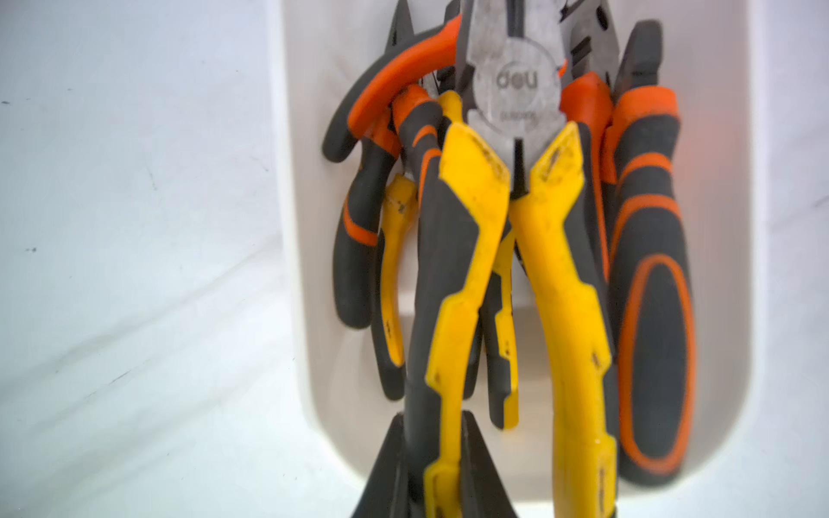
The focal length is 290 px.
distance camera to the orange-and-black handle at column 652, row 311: 8.4 centimetres
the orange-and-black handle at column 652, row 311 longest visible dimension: 14.0 centimetres
